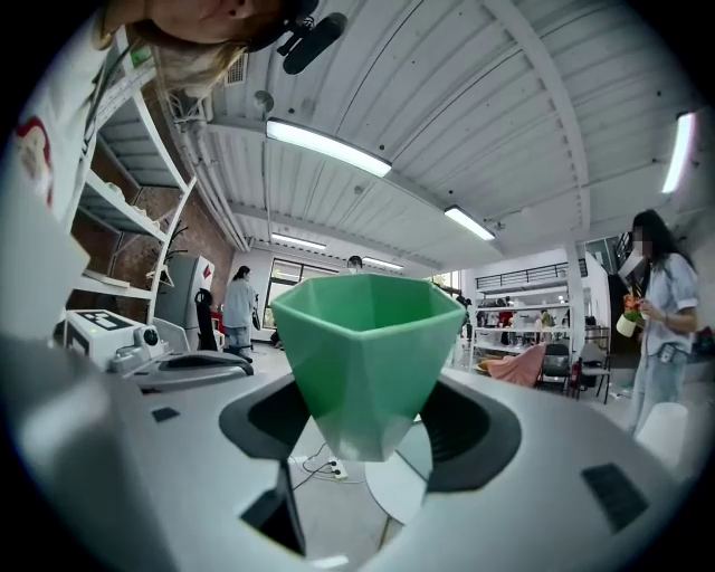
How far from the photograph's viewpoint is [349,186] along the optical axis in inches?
90.57

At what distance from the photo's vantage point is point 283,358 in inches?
132.03

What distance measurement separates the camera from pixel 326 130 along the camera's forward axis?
4.644ft

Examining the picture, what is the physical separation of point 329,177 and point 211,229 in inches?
104.60

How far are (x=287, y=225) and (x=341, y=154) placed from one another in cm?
228.3

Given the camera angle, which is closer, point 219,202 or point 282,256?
point 219,202

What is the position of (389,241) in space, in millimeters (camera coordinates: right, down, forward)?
(664, -1057, 4016)

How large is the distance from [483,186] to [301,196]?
282.7 cm

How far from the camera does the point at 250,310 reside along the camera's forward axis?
218.4 centimetres

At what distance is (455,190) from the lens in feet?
6.749

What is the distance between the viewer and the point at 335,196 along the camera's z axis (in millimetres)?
2550

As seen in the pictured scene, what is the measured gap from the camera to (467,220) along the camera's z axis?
2117 mm

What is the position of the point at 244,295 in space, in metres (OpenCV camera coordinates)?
(-1.673, 0.148, 2.104)

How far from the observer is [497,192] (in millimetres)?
1865

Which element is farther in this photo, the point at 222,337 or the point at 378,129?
the point at 222,337

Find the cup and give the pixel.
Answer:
[368,355]

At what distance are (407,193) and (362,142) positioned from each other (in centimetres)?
84.1

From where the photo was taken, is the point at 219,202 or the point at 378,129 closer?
the point at 378,129
